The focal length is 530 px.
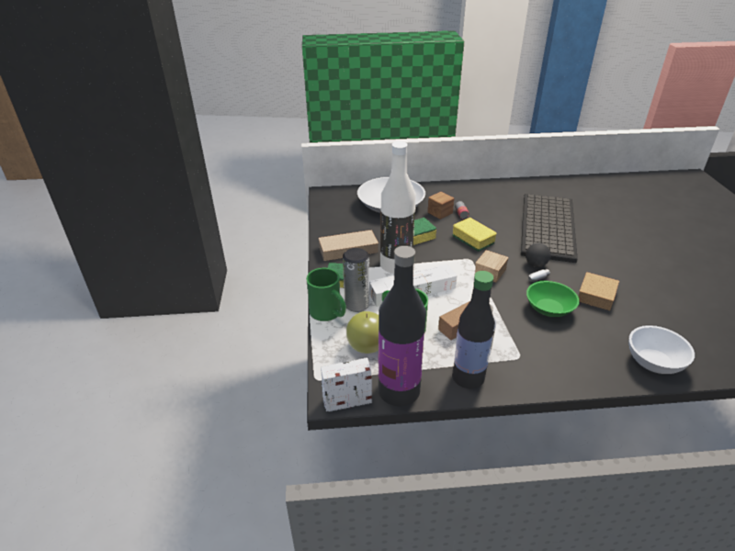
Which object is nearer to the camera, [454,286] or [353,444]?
[454,286]

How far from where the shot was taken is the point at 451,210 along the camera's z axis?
1449 millimetres

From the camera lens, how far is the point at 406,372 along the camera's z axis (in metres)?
0.882

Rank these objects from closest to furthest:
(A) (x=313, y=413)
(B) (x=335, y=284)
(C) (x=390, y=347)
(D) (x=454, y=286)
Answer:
(C) (x=390, y=347) < (A) (x=313, y=413) < (B) (x=335, y=284) < (D) (x=454, y=286)

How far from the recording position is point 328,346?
3.447ft

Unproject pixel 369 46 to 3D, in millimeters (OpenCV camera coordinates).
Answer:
(10, -1021, 2379)

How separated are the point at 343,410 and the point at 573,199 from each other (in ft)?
3.191

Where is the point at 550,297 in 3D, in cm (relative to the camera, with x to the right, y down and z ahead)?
(39.8, 4.7, 115.9)

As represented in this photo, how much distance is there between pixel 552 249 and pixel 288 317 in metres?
1.242

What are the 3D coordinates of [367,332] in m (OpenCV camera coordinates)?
(-0.001, 0.106, 0.987)

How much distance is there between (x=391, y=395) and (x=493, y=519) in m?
0.289

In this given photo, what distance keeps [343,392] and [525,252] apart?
2.046 feet

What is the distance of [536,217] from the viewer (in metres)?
1.409

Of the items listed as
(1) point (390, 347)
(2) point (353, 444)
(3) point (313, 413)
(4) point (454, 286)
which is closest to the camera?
(1) point (390, 347)

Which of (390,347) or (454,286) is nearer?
(390,347)

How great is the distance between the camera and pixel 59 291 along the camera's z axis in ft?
7.807

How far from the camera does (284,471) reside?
5.423 ft

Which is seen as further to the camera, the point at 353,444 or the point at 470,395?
the point at 353,444

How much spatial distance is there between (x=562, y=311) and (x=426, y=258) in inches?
13.24

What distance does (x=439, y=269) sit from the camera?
3.904 ft

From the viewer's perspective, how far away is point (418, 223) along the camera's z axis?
4.459ft

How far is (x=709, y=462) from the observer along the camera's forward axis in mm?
649

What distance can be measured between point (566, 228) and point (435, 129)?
141.8cm
